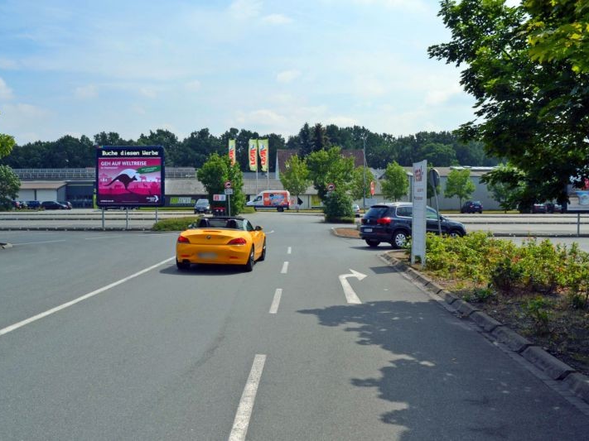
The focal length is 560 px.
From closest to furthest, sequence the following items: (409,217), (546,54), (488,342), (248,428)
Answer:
(248,428), (546,54), (488,342), (409,217)

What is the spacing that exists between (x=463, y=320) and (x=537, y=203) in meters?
2.78

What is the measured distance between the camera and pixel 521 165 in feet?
31.3

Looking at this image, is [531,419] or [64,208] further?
[64,208]

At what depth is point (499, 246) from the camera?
14.0m

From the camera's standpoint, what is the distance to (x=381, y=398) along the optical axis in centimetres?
483

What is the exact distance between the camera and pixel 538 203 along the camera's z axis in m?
9.64

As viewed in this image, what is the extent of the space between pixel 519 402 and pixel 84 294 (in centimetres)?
778

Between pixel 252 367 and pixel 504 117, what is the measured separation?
19.1ft

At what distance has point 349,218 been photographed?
39.6 metres

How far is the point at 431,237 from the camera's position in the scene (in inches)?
617

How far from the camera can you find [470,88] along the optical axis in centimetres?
1061

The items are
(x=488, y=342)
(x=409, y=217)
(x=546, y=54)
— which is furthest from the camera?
(x=409, y=217)

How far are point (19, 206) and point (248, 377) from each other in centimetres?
7904

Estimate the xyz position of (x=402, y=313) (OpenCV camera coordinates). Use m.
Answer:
(1.67, 1.46, 8.80)

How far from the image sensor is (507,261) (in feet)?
33.6

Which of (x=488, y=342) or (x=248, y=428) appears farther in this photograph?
(x=488, y=342)

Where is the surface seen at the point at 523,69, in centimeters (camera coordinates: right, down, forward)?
(358, -236, 885)

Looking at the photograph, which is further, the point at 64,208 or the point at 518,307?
the point at 64,208

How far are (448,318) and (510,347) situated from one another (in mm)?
1803

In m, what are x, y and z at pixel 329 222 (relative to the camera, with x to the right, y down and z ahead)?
(2.50, 0.18, 40.62)

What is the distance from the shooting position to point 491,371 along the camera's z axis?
5737 mm

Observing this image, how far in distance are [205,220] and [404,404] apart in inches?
406
